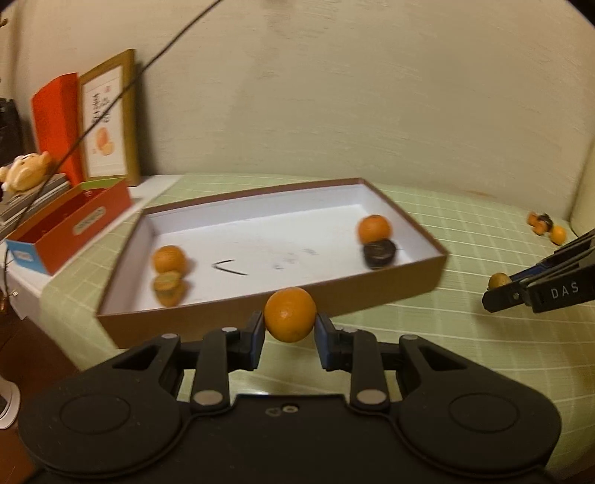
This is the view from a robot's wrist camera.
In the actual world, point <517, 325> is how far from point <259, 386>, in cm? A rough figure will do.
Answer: about 25 cm
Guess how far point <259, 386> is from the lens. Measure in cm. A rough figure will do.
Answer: about 19 cm
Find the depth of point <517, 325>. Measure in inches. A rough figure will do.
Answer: about 8 in
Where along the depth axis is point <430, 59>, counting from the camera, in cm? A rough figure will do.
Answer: about 35 cm
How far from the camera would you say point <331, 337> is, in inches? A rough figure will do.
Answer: about 4 in
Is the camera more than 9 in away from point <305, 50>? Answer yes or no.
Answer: yes
